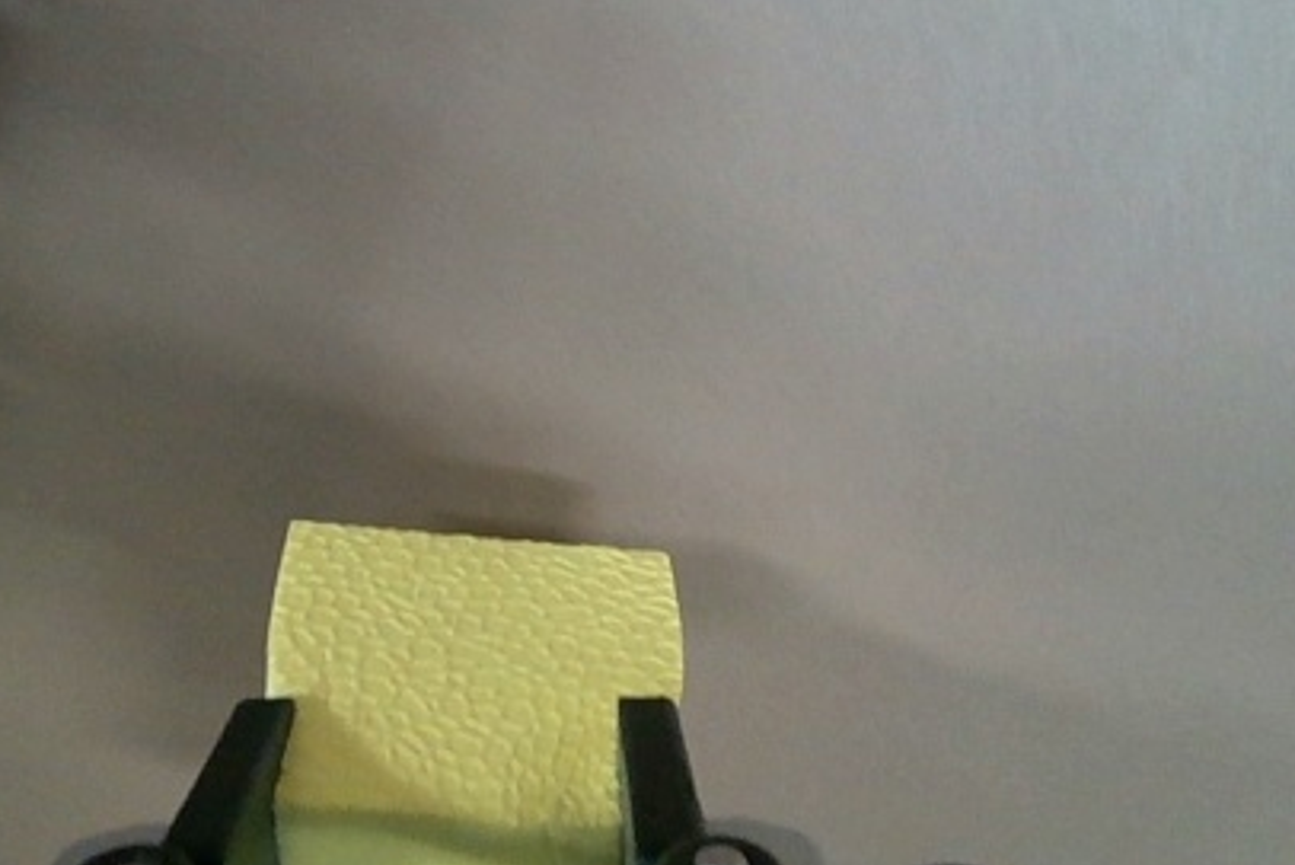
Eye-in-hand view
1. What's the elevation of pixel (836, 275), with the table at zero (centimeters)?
~0.0 cm
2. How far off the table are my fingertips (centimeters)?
~6.7 cm
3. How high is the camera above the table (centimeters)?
~20.6 cm
